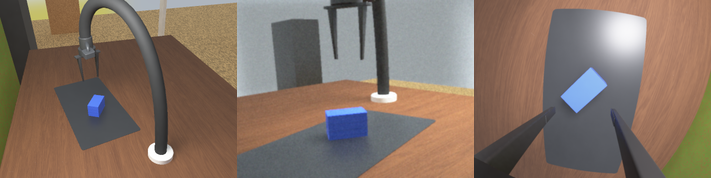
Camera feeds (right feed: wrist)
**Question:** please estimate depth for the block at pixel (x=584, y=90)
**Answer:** Roughly 24.7 cm

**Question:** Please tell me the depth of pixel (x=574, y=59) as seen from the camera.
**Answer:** Roughly 29.2 cm

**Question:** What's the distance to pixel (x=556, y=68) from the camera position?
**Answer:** Roughly 29.8 cm

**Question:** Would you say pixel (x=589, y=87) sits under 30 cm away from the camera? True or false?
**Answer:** True

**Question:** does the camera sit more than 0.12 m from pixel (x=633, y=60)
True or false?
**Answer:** True

